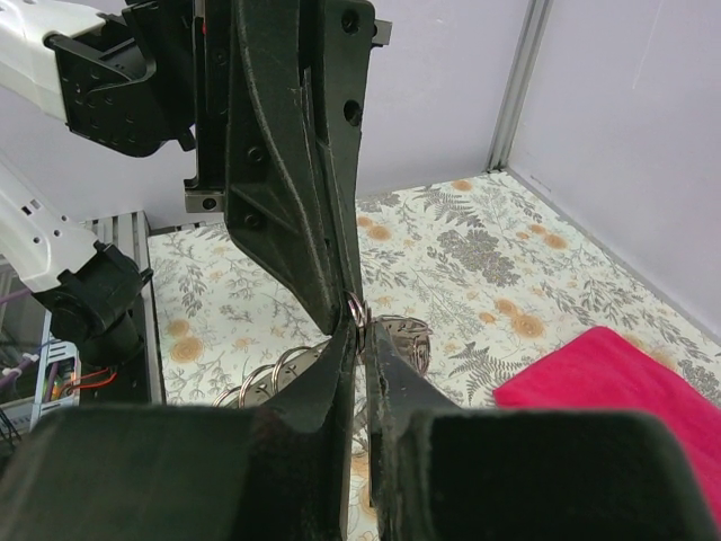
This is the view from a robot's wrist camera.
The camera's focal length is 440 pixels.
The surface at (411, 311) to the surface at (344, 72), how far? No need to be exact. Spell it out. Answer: Nineteen inches
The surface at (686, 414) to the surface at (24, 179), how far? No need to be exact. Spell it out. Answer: Twenty-nine inches
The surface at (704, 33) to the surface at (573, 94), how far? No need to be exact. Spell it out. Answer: Eight inches
